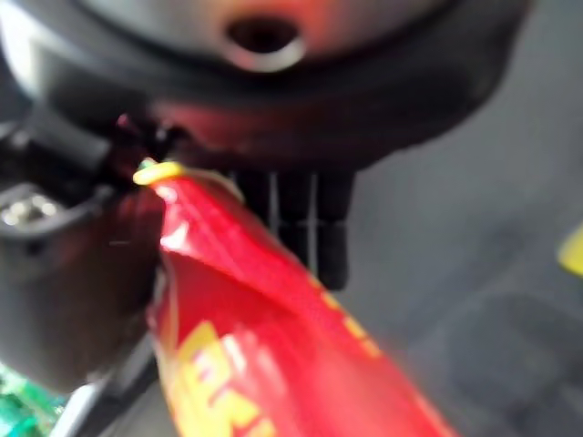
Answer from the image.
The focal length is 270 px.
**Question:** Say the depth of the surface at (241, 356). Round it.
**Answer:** 6 cm.

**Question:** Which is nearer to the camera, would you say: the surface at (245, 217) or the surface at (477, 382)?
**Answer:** The surface at (245, 217).

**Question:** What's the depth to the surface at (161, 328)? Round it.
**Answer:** 7 cm.

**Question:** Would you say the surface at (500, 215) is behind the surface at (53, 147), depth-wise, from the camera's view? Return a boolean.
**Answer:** True

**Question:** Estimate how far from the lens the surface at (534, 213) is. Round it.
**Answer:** 33 cm.

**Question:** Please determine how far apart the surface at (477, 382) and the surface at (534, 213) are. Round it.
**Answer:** 25 cm.

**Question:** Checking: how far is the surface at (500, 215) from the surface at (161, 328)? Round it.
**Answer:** 41 cm.

